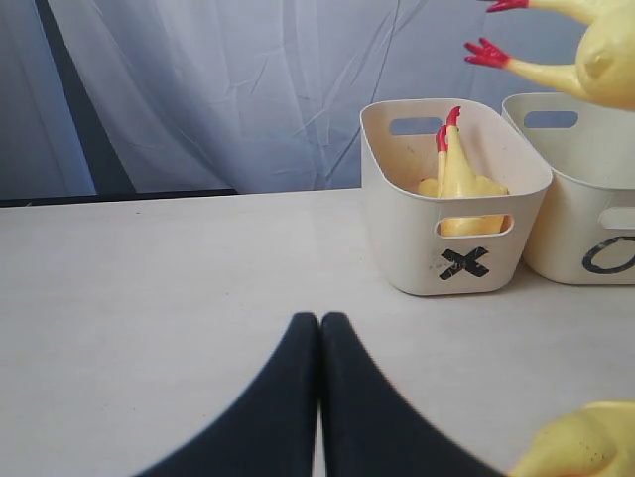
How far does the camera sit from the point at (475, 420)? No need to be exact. Depth: 44 cm.
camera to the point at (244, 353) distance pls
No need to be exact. About 50 cm.
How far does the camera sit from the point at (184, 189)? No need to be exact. Estimated at 105 cm.
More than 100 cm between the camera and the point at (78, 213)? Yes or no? No
